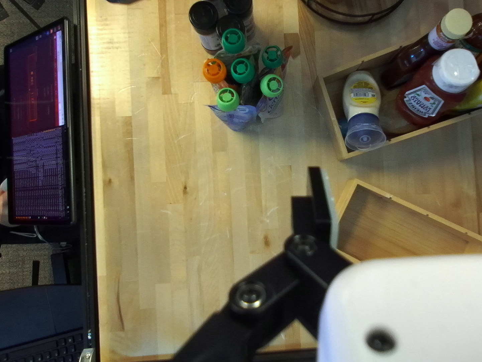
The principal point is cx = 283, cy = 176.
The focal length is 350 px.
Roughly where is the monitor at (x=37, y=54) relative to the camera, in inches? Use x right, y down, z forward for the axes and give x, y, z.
(-17.8, -8.8, 25.6)
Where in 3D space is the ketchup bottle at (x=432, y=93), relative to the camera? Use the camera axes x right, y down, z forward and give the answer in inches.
(8.3, -4.5, 19.5)
